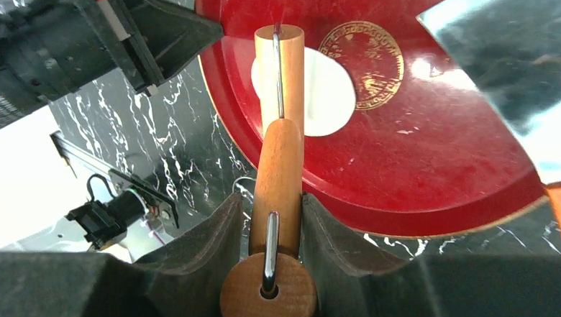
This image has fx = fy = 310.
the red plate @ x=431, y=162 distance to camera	25.1 centimeters
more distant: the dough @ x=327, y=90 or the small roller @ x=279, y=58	the dough
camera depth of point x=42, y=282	3.2 centimeters
